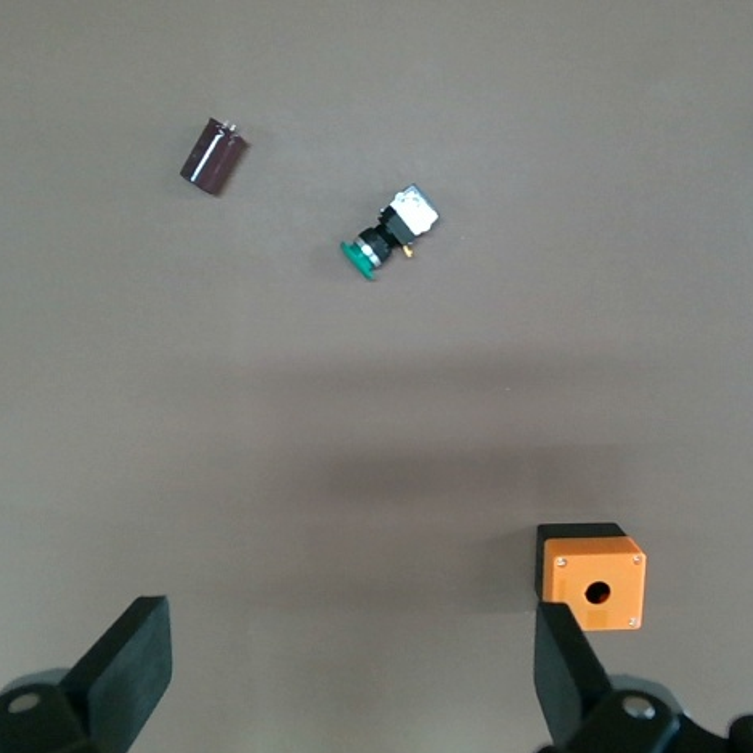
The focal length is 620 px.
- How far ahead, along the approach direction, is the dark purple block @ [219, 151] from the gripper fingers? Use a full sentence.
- The approach depth from the fingertips to the dark purple block @ [219, 151] is about 13.5 in.
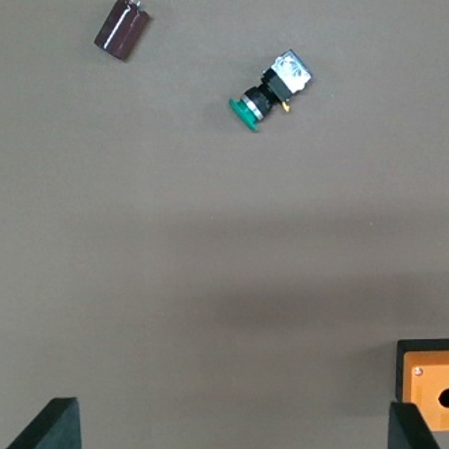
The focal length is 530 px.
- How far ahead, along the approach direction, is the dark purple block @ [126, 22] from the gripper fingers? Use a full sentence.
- The approach depth from the fingertips to the dark purple block @ [126, 22] is about 13.6 in.
